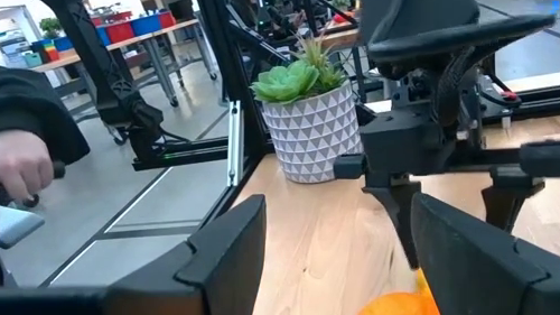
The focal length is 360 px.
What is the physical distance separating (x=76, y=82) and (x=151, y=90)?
3.361ft

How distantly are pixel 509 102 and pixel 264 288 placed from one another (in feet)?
1.48

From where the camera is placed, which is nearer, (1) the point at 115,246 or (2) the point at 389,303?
(2) the point at 389,303

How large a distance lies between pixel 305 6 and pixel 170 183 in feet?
5.37

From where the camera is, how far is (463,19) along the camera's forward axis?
18.6 centimetres

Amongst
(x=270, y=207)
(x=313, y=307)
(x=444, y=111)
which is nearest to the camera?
(x=444, y=111)

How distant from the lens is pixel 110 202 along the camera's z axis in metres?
2.80

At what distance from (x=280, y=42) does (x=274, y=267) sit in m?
1.69

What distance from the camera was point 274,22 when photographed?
78.68 inches

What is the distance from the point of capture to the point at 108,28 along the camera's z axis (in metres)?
3.88

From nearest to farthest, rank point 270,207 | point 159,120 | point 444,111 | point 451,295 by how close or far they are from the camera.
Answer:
point 451,295, point 444,111, point 270,207, point 159,120

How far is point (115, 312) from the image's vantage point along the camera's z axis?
0.126ft

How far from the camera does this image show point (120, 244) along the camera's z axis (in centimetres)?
218.2

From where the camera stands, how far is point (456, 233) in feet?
0.25

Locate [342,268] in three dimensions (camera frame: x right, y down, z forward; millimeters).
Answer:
(63, 111, 363)

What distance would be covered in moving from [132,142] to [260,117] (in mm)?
285

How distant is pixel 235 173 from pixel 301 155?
142 mm

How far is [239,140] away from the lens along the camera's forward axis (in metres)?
0.62

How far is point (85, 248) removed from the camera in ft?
7.43

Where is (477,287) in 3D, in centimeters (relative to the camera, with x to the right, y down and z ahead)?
(4.0, 2.6, 7.1)

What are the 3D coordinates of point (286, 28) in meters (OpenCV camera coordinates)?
(0.037, -0.710, 1.983)

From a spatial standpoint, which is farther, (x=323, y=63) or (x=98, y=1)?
(x=98, y=1)

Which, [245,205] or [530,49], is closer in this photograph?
[245,205]
